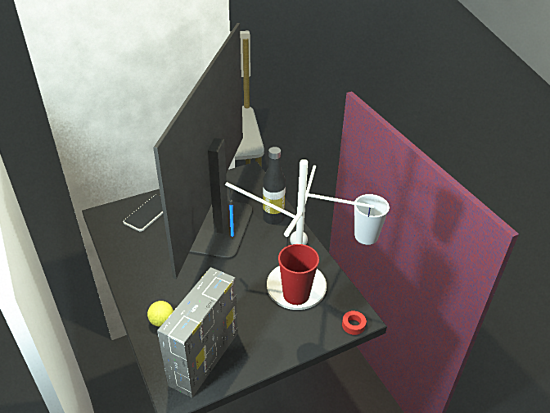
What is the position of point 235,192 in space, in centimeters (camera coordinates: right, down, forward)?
(-11.8, -4.0, 168.5)

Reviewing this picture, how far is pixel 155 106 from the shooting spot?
5.797ft

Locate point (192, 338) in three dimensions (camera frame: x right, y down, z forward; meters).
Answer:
(-0.156, 0.250, 1.082)

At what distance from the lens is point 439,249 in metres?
1.604

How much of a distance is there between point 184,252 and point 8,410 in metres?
1.259

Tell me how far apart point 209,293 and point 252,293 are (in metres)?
0.263

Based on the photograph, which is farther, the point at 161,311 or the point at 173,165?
the point at 161,311

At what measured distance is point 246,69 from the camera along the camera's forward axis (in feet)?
8.814

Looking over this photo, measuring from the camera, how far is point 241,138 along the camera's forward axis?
1.689m

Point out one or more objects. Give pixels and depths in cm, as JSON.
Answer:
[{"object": "ball", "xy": [159, 312], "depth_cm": 128.0}, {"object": "box", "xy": [199, 332], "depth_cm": 110.2}, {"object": "bottle", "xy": [273, 188], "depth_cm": 149.9}, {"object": "cup", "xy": [369, 224], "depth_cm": 121.9}]

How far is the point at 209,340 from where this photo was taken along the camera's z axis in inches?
45.83

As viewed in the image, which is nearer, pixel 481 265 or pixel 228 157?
pixel 481 265

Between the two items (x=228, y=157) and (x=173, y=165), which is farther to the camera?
(x=228, y=157)

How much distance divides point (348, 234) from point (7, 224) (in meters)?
1.317

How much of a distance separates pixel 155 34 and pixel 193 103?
1.722ft

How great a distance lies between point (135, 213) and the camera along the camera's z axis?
1.597 meters

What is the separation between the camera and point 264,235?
1549 millimetres

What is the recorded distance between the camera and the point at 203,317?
1.099 m
